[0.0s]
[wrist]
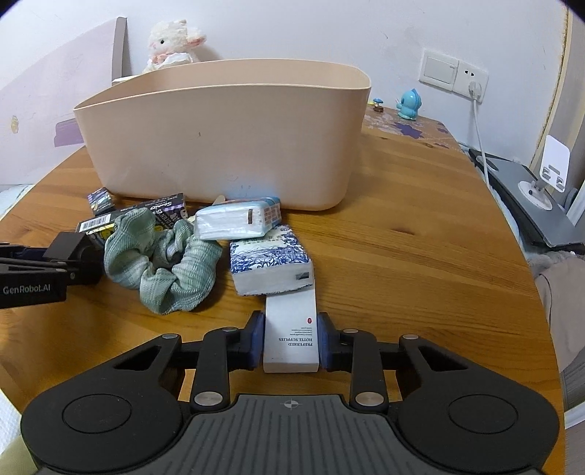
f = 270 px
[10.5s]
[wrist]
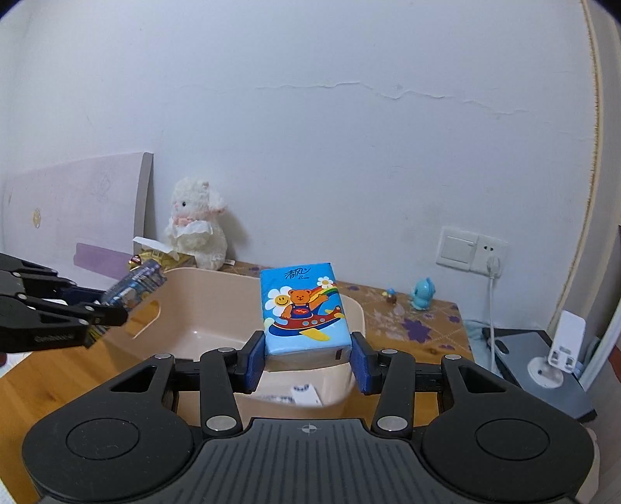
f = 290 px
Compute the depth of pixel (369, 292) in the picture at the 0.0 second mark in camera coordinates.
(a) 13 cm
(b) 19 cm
(b) 19 cm
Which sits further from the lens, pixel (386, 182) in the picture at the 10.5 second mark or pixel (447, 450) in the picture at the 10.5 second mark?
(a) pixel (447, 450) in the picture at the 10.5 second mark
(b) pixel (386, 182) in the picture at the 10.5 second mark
(b) pixel (386, 182) in the picture at the 10.5 second mark
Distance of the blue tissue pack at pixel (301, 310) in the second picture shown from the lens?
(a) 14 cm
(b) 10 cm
(a) 14 cm
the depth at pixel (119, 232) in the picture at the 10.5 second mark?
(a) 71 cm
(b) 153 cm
(a) 71 cm
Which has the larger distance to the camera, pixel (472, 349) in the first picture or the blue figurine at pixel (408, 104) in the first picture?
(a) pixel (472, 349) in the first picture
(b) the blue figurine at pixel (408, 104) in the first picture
(b) the blue figurine at pixel (408, 104) in the first picture
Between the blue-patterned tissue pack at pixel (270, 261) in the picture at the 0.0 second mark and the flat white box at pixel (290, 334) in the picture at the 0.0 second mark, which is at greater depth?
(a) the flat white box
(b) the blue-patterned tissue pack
(b) the blue-patterned tissue pack
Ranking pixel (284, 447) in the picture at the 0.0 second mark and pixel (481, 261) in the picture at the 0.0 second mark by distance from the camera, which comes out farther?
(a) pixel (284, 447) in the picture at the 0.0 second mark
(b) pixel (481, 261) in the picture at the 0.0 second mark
(b) pixel (481, 261) in the picture at the 0.0 second mark
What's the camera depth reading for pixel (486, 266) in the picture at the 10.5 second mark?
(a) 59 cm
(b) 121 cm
(a) 59 cm
